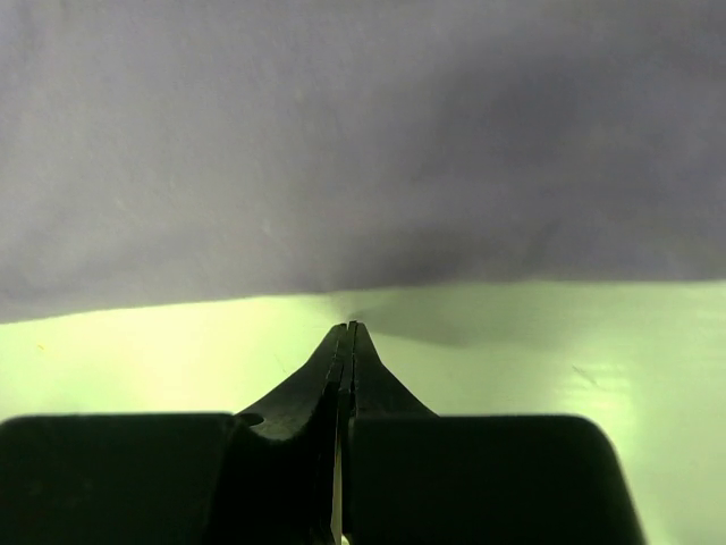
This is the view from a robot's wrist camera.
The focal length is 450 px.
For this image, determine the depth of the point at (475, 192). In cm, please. Approximately 11.3 centimetres
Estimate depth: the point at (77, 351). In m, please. Approximately 0.238 metres
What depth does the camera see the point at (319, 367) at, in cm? Approximately 10.4 centimetres
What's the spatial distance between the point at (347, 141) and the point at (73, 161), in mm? Approximately 107 millimetres
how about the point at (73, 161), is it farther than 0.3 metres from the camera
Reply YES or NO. NO
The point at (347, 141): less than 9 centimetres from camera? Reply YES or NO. NO
